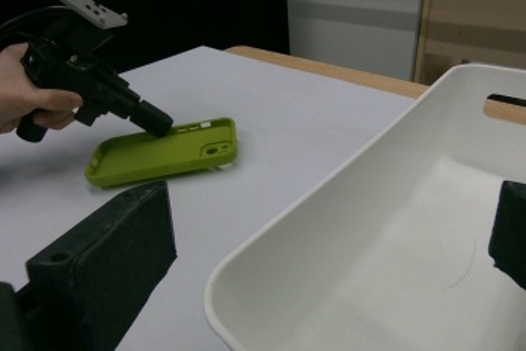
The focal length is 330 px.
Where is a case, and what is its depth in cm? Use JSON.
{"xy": [163, 149], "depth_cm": 35.6}
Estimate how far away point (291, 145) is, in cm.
36.7
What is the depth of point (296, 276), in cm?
17.1
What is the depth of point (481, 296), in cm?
20.4
